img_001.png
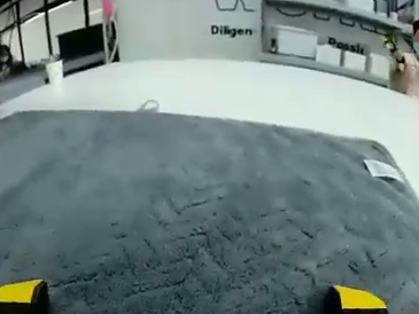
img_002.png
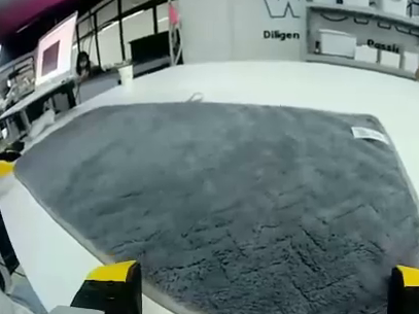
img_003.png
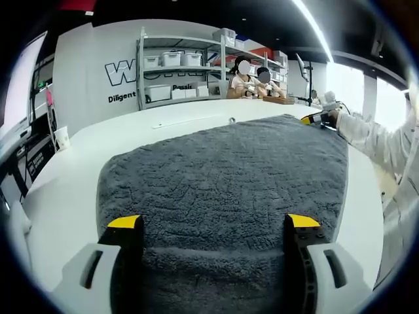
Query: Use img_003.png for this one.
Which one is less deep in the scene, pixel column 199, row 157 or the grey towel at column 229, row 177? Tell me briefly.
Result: I'd say the grey towel at column 229, row 177.
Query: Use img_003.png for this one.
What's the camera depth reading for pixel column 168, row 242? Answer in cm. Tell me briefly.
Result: Estimated at 9.2 cm.
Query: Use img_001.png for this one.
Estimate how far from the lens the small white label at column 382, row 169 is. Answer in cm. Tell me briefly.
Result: The depth is 22.3 cm.
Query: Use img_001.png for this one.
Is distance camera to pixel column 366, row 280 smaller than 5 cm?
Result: no
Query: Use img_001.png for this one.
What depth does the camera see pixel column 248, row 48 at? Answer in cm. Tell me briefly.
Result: It's roughly 249.2 cm from the lens.
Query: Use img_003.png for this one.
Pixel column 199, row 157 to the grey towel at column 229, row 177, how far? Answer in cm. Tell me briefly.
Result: 6.9 cm or so.
